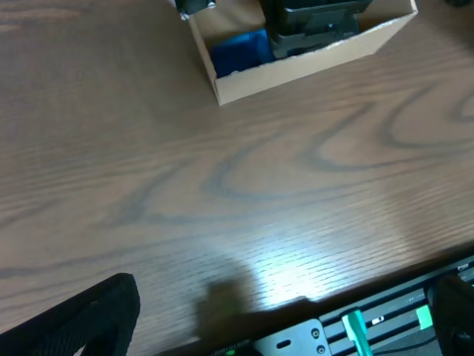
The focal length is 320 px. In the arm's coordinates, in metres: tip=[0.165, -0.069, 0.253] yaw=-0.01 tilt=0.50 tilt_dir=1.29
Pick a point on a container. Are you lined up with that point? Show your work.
Container: at (310, 54)
Spot straight below the gripper: (246, 215)
Offset right in the image ≈ 0.051 m
Offset up in the image ≈ 0.149 m
Image right, in the arm's axes = (cos(yaw), sin(yaw)) = (cos(-0.01), sin(-0.01)) = (1.000, -0.010)
Image up, in the arm's axes = (-sin(yaw), cos(yaw)) = (0.010, 1.000)
Move = offset right × image right + offset up × image up = 0.051 × (1.000, -0.010) + 0.149 × (0.010, 1.000) = (0.052, 0.148) m
Target = tip + move = (0.165, -0.069) + (0.052, 0.148) = (0.217, 0.079) m
Distance to move = √(0.052² + 0.148²) = 0.157 m
Lined up (within 0.02 m)? 0.157 ≥ 0.02, so no
